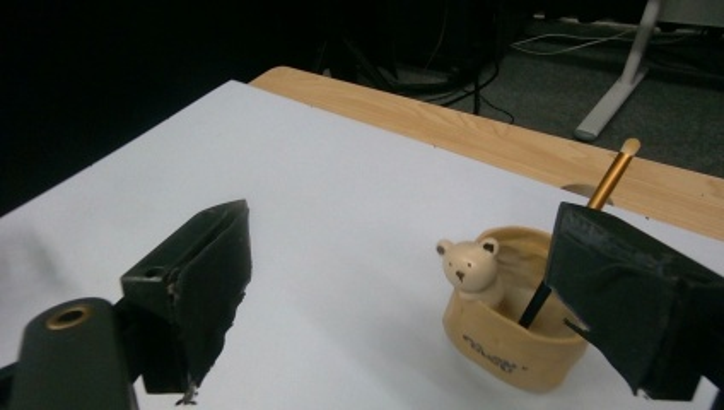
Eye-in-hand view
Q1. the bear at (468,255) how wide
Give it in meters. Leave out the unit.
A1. 0.026

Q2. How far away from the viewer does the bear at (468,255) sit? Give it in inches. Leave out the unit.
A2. 7.4

